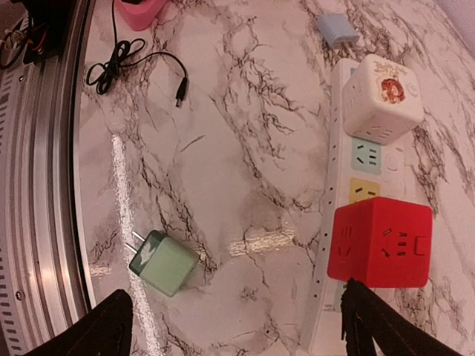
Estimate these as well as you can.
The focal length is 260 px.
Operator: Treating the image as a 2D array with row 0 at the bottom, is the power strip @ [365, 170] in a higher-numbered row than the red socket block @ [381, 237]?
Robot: yes
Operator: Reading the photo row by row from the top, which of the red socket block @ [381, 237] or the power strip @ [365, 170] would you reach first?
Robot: the power strip
